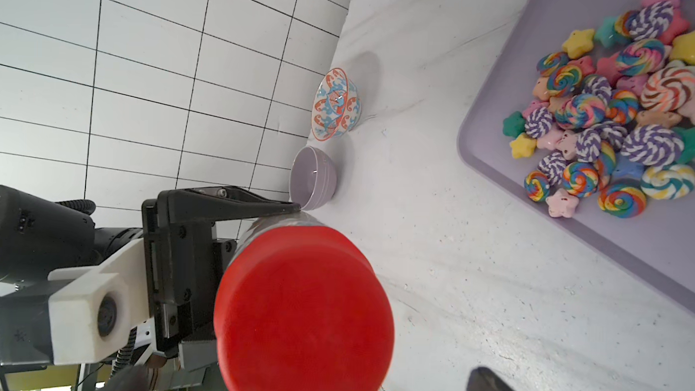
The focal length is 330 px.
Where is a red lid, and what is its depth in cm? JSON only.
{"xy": [304, 322], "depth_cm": 11.2}
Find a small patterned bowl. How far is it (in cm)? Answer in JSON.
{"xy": [330, 104], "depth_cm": 63.3}
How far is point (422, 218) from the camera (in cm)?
44.3
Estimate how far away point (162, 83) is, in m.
0.647
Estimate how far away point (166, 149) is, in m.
0.699
